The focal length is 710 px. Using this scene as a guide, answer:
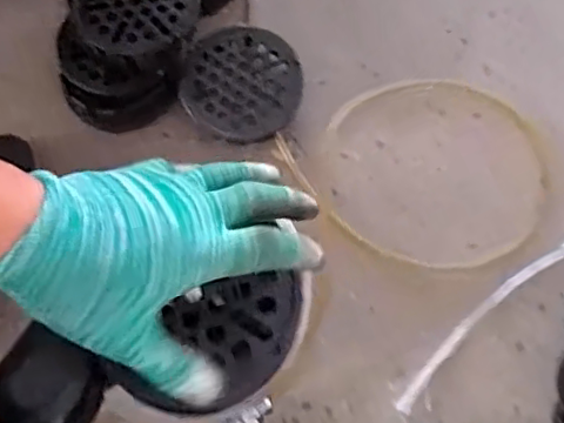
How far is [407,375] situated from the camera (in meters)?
0.732

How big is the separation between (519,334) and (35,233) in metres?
0.557

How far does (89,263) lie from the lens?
358 millimetres

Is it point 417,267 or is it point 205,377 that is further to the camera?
point 417,267

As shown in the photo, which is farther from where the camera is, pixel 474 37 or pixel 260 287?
pixel 474 37

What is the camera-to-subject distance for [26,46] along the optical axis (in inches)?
36.12

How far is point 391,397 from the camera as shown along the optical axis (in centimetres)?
73.1

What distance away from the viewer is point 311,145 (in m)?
0.782

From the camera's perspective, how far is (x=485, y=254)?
0.780 meters

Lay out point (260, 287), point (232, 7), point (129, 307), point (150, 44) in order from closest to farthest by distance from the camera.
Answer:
1. point (129, 307)
2. point (260, 287)
3. point (150, 44)
4. point (232, 7)

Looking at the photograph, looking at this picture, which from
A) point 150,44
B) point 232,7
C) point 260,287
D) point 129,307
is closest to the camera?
point 129,307

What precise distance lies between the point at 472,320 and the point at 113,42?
47.2 cm

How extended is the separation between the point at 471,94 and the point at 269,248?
0.537 m

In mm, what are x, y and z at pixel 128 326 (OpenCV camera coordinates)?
(-78, 58, 370)

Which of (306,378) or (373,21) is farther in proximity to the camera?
(373,21)

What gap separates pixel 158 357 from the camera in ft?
1.229

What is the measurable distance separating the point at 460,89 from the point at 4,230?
2.074 ft

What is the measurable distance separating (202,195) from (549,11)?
0.602 metres

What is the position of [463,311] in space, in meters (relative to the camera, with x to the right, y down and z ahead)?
(0.190, 0.104, 0.758)

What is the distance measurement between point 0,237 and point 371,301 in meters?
0.493

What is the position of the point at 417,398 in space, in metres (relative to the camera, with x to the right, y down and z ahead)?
(0.136, 0.187, 0.734)

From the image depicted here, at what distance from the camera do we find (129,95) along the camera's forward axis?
2.549 feet

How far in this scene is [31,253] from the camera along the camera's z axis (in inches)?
13.49
